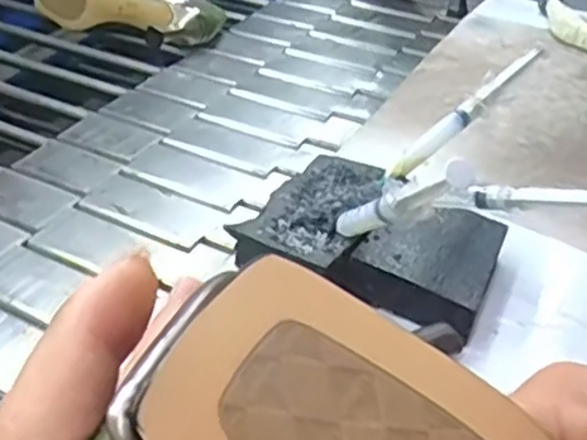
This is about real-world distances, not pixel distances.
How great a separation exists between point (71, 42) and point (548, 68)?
1.902ft

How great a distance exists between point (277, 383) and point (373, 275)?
352mm

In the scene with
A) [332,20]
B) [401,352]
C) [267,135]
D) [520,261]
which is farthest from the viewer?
[332,20]

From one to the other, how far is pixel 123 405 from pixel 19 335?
467mm

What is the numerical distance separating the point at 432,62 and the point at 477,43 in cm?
6.8

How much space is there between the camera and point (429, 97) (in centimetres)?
75.6

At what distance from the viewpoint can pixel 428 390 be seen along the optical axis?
18.2 centimetres

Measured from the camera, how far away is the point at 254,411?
149 mm

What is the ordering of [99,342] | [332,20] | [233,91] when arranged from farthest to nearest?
1. [332,20]
2. [233,91]
3. [99,342]

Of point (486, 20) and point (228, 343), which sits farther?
point (486, 20)

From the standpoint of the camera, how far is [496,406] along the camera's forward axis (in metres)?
0.189

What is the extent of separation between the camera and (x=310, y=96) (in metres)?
0.886

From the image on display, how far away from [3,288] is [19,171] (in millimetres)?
172

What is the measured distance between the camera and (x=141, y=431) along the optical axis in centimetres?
12.7

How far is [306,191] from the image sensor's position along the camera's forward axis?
22.48 inches

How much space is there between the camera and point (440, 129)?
1.939 ft

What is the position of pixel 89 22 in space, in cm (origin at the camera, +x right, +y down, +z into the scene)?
(-26.0, -25.2, 98.9)

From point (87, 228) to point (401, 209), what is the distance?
13.15 inches

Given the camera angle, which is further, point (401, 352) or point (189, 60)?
point (189, 60)

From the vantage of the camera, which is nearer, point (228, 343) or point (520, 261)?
point (228, 343)

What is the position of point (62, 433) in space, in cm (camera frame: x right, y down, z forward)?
(-3.8, 3.6, 12.9)

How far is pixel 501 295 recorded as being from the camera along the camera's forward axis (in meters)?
0.529

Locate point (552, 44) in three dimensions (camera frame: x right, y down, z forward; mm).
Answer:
(287, -194, 865)
